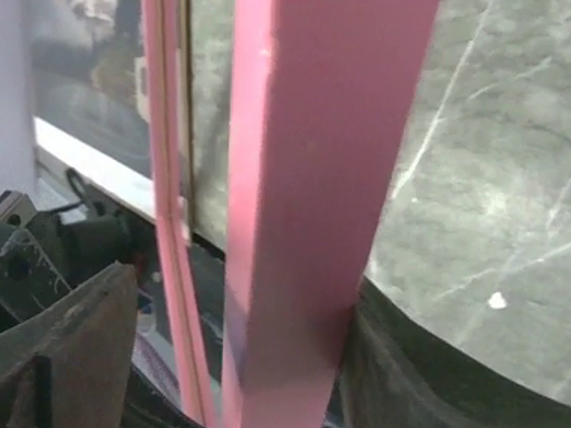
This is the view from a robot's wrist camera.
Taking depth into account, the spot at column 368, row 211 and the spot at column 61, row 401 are 56 mm apart.
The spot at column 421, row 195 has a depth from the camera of 358 mm.
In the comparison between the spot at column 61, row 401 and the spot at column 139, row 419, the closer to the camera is the spot at column 61, row 401.
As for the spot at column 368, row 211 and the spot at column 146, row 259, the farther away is the spot at column 146, row 259.
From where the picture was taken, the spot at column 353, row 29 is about 85 mm away.
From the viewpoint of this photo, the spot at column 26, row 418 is 81 mm away.
